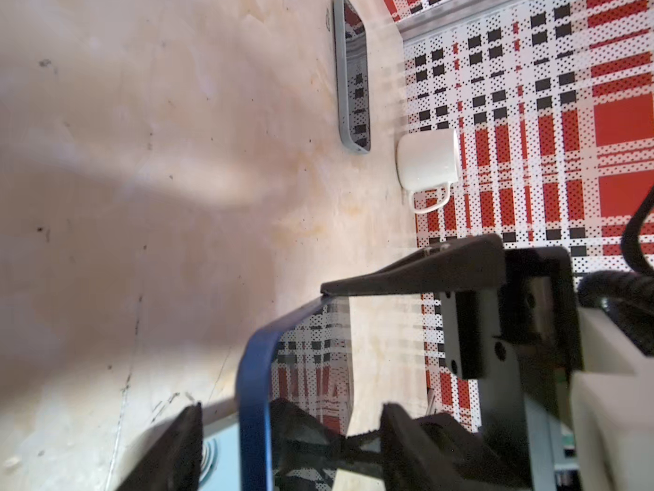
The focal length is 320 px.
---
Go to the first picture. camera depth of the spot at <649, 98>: 56.9 centimeters.
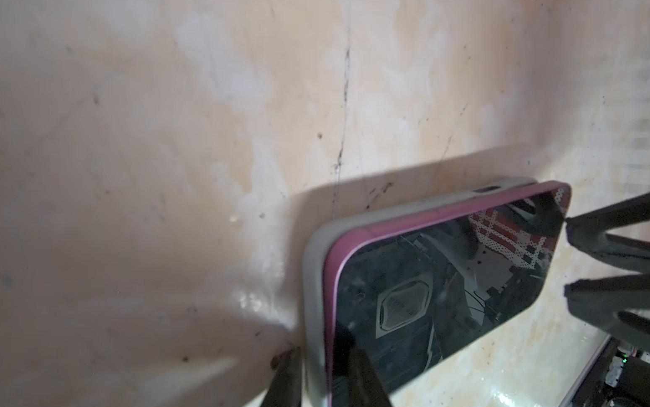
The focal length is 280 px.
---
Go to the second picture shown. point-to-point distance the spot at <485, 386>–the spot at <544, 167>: 14.1 centimeters.
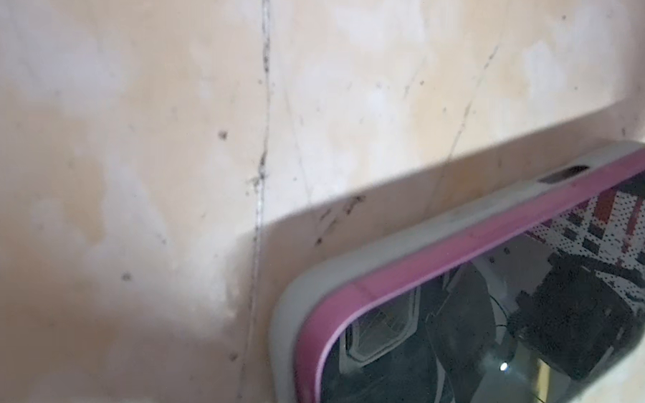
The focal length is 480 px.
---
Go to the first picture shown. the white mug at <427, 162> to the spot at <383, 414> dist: 48.3 centimeters.
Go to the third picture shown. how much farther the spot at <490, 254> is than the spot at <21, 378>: 3.4 centimeters.
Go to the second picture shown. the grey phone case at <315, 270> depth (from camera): 8.6 centimeters.
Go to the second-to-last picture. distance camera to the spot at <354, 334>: 9.2 centimeters.
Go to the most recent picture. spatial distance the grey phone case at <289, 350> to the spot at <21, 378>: 4.7 centimeters.
